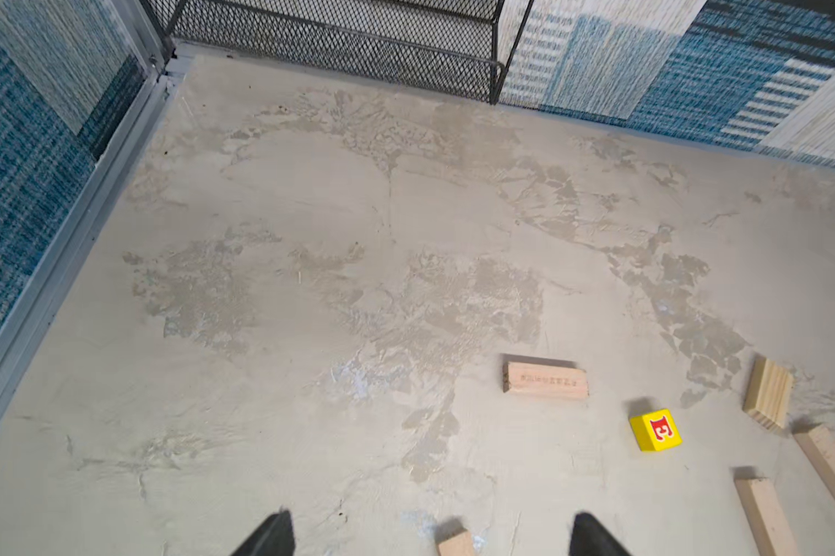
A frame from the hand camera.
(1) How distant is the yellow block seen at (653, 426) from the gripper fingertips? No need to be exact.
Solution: Roughly 308 mm
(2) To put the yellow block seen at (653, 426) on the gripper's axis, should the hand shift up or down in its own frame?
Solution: Down
